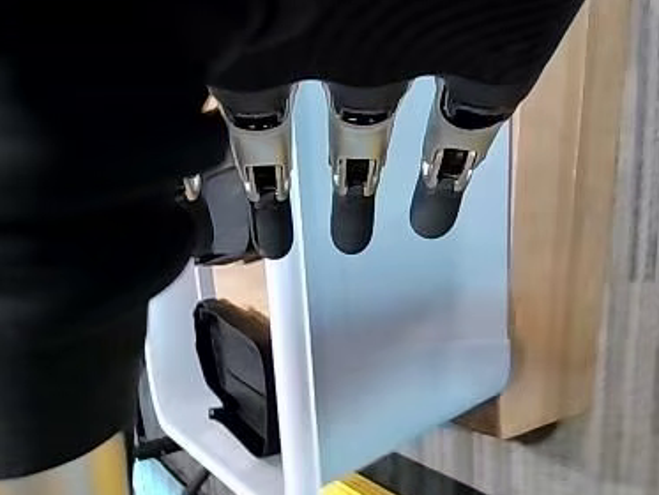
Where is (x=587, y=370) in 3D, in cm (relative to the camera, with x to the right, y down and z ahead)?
(25.6, 12.1, 54.0)

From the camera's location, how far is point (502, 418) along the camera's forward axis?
1.571ft

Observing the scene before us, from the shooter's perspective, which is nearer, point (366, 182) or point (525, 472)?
point (366, 182)

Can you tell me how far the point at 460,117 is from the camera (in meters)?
0.127

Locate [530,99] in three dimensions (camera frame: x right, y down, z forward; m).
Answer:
(0.154, -0.110, 0.451)

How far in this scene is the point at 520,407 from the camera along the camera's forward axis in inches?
19.32

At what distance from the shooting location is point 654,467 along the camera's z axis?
0.512m

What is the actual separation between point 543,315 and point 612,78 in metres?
0.204

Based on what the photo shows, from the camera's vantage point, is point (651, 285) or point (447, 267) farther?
point (651, 285)

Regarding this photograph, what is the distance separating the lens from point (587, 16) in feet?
1.555

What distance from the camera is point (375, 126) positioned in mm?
133

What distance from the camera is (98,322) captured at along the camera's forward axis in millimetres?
58

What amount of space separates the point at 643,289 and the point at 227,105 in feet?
1.657

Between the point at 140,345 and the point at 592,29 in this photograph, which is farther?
the point at 592,29

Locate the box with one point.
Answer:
(394, 331)

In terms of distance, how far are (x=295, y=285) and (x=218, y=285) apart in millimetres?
284

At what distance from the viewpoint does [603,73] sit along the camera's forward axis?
490mm
